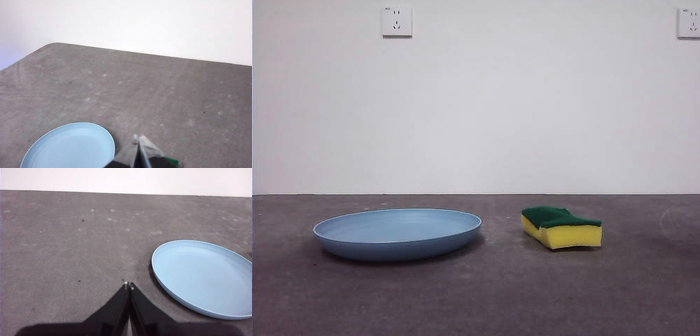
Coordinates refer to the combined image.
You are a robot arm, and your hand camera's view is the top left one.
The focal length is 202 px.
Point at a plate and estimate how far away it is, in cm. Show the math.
Location: (67, 152)
Opposite edges: (24, 155), (115, 148)
Apparent span = sqrt((115 - 24)^2 + (155 - 148)^2) = 91 px
Real span ≈ 19.4 cm
Distance from the camera = focal length * real span / apparent span = 202 * 19.4 / 91 = 43.1 cm
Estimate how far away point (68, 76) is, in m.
0.76
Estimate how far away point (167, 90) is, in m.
0.64
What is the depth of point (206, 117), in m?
0.53
